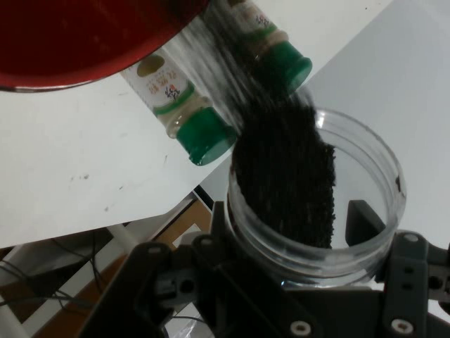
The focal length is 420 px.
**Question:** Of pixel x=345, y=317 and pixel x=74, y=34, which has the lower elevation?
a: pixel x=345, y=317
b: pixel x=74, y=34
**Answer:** b

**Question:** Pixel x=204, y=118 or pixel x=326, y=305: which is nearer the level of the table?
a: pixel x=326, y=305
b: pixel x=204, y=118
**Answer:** b

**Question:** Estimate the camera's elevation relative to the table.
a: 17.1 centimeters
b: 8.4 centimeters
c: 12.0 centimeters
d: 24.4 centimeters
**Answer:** a

